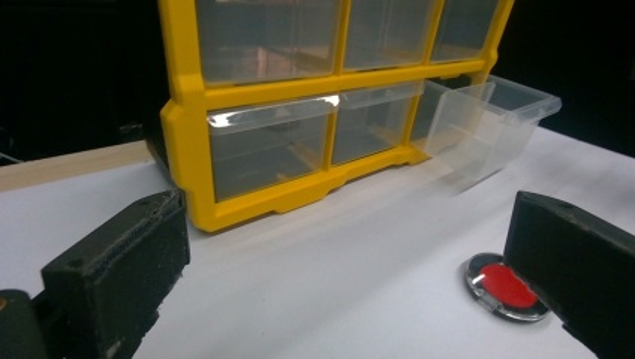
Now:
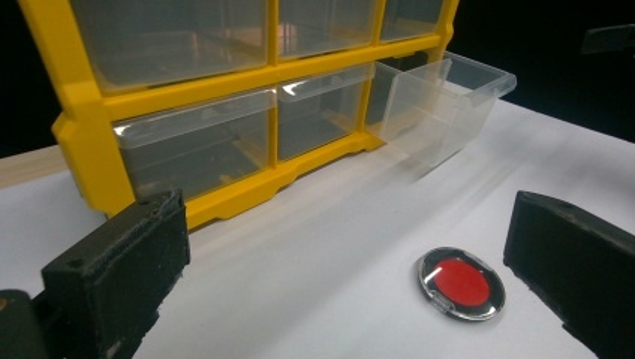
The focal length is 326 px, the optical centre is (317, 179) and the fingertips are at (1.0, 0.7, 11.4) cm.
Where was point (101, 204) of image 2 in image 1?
[189, 183]
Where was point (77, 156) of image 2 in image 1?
[178, 136]
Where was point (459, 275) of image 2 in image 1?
[506, 278]
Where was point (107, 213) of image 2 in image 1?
[192, 192]
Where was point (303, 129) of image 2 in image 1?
[351, 140]
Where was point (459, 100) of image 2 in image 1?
[505, 116]
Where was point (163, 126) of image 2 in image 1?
[245, 119]
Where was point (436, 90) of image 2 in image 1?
[482, 107]
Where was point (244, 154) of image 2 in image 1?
[299, 158]
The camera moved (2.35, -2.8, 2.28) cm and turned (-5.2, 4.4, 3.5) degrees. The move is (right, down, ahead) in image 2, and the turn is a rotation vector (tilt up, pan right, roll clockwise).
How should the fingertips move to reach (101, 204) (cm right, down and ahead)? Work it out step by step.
Match in image 1: (189, 183)
Lens distortion: small
With the camera's turn undone = (189, 183) rotated by (5.2, -4.4, -3.5) degrees = (158, 162)
Shift in x = 158 − 101 = 57 px
Pixels from centre = 158 − 317 = -159 px
Depth = (focal length × move right − pixels from centre × move ahead) / shift = (326 × 2.35 − (-159) × 2.28) / 57 = (766.1 − (-362.52)) / 57 = 1128.62 / 57 = 19.8 cm
Right of the camera ≈ -13.3 cm
Down from the camera ≈ 1.5 cm
From the fingertips = (right, down, depth) − fingertips = (-13.3, 1.5, 19.8) − (1.0, 0.7, 11.4) = (-14.3, 0.8, 8.4) cm
Between the fingers? no
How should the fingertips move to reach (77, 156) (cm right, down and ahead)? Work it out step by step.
Match in image 1: (178, 136)
Lens distortion: small
With the camera's turn undone = (178, 136) rotated by (5.2, -4.4, -3.5) degrees = (141, 113)
Shift in x = 141 − 77 = 64 px
Pixels from centre = 141 − 317 = -176 px
Depth = (focal length × move right − pixels from centre × move ahead) / shift = (326 × 2.35 − (-176) × 2.28) / 64 = (766.1 − (-401.28)) / 64 = 1167.38 / 64 = 18.2 cm
Right of the camera ≈ -13.6 cm
Down from the camera ≈ -1.3 cm
From the fingertips = (right, down, depth) − fingertips = (-13.6, -1.3, 18.2) − (1.0, 0.7, 11.4) = (-14.6, -2.0, 6.8) cm
Between the fingers? no
